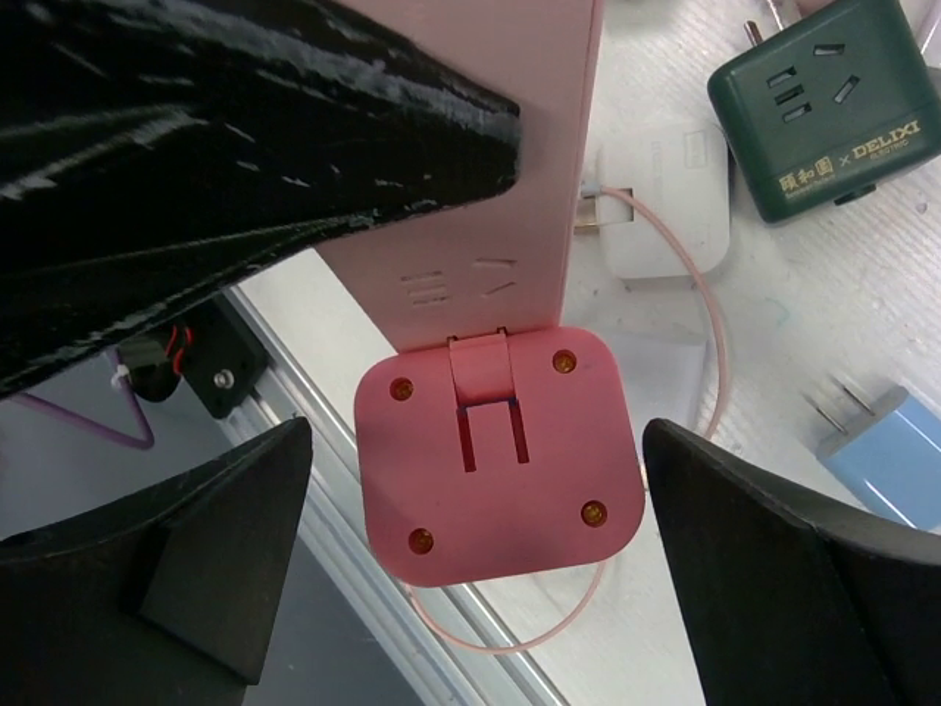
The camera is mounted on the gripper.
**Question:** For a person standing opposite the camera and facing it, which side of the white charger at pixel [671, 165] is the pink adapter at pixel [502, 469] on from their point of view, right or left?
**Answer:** right

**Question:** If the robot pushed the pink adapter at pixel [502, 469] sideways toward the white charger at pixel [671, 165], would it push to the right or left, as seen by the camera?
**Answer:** right

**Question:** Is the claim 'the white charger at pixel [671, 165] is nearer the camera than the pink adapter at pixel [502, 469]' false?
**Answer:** yes

